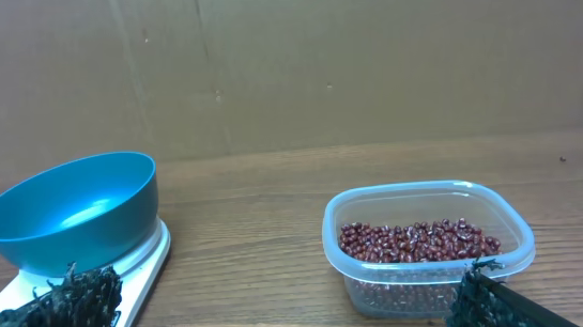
[request] With col = int(2 * x / width), which index would the bowl at 70,211 get, column 0 or column 1?
[reply] column 0
[request] If this photo were rotated a quarter turn anticlockwise, which part would the beans at 422,240 end up in, top or bottom?
[reply] top
